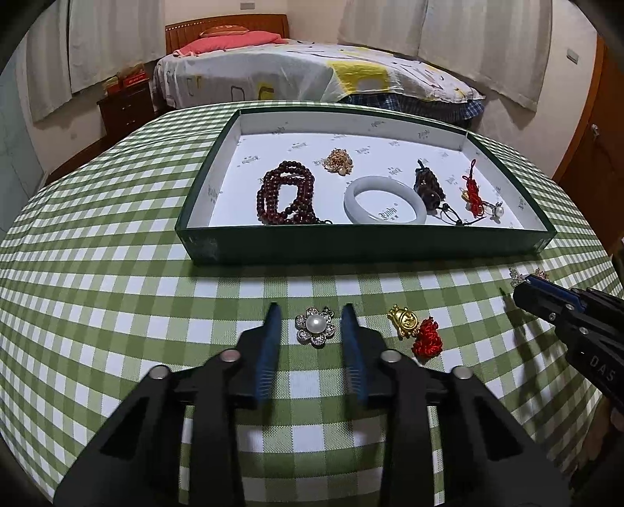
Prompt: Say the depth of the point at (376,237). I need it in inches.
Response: Looks like 5.3 inches.

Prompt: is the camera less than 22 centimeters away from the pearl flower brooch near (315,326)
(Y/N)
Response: Y

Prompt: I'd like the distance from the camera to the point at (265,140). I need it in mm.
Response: 260 millimeters, roughly.

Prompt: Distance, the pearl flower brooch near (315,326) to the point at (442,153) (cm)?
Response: Straight line: 29.8 centimeters.

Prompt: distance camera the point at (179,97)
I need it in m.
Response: Looks like 1.119 meters.

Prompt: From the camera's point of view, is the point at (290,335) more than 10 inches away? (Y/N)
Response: N

